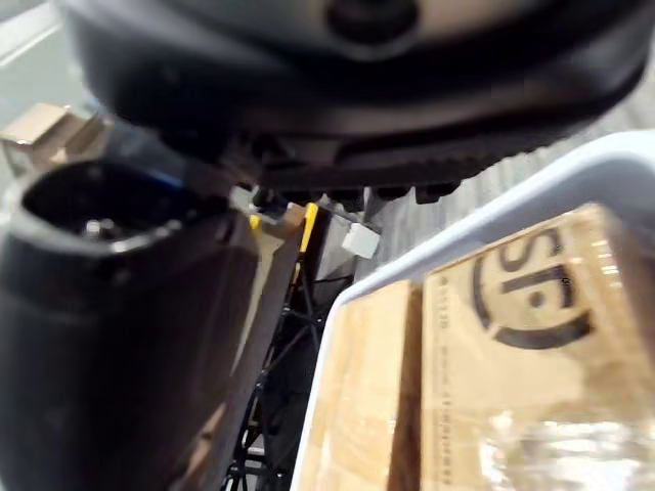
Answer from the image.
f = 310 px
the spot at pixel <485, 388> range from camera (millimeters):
167
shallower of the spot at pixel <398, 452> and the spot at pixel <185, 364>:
spot at pixel <185, 364>
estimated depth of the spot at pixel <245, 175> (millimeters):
62
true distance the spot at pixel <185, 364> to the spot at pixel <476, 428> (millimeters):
161
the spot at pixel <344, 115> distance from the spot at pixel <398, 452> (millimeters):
213
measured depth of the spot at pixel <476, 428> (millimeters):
162
